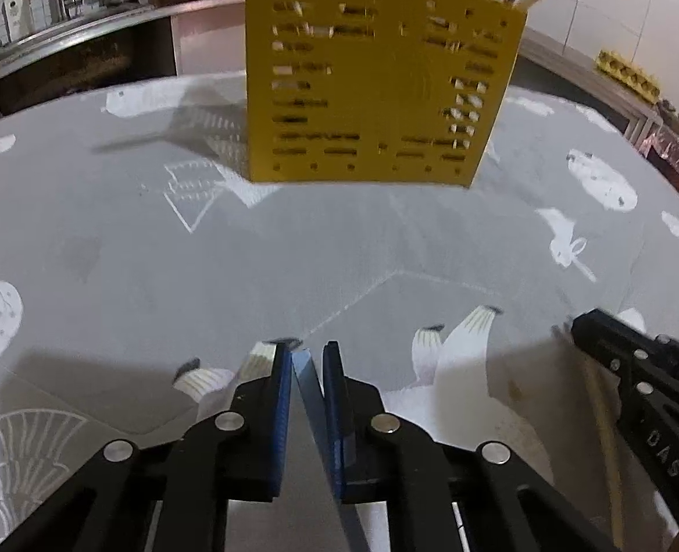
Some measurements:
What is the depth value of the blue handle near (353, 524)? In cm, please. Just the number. 10.3
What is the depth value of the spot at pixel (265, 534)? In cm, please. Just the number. 9.7
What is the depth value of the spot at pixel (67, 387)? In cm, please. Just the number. 11.2
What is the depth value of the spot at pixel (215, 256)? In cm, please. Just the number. 16.6
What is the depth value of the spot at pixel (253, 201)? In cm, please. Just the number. 19.3
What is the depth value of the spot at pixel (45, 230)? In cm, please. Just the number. 15.8
